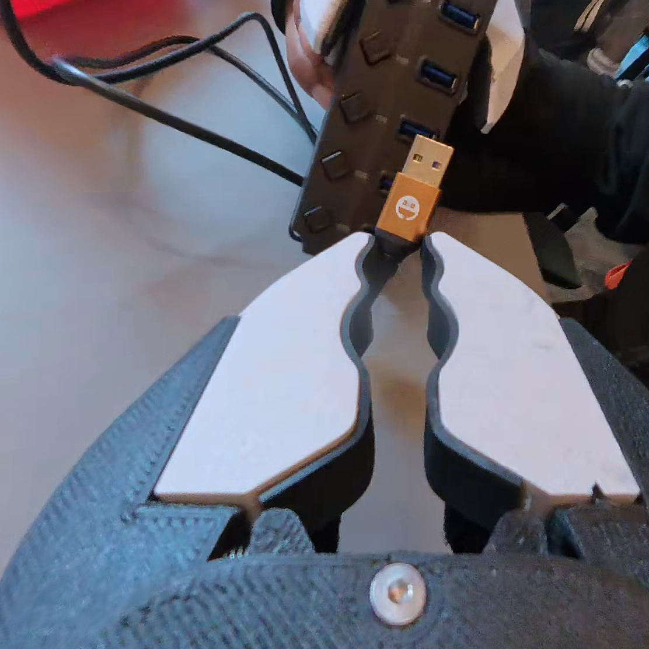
Now determine: the gold metal USB plug at (414, 191) or the long black hub at (423, 27), which is farther from the camera? Answer in a sentence. -> It's the long black hub.
Please report the distance between the lens and the surface at (171, 174). Tell me briefly. -> Approximately 236 millimetres.
Does the surface at (614, 407) appear deeper in the image than the surface at (529, 220)? -> no
What's the distance from my viewpoint to the surface at (198, 424)? Tell me briefly. -> About 79 millimetres from the camera.
Need depth of the surface at (467, 38) from the camera. Tell me briefly. -> Estimated at 155 millimetres.
How do the surface at (599, 171) and the surface at (513, 310) compare, which is closer to the camera? Answer in a sentence. -> It's the surface at (513, 310).
Work out how far the long black hub at (423, 27) is from the surface at (467, 38). Answer in a sentence. -> The distance is about 17 millimetres.
What's the 3D distance the gold metal USB plug at (414, 191) to the surface at (198, 424)? Tell me briefly. -> About 82 millimetres, straight-line.
